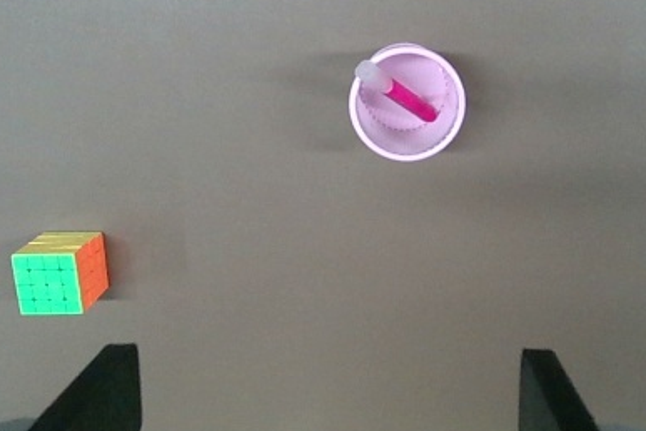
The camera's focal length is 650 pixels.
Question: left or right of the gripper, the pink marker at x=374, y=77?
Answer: Right!

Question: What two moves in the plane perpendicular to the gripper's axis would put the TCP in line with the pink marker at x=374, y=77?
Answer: Move the gripper 0.5 in to the right and 3.2 in up.

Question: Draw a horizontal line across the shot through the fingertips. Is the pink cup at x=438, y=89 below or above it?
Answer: In the shot, the pink cup at x=438, y=89 is above the fingertips.

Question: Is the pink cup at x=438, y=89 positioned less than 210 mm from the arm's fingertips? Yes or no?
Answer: no

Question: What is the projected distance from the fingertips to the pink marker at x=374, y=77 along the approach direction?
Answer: Roughly 13.2 in ahead of the tips.

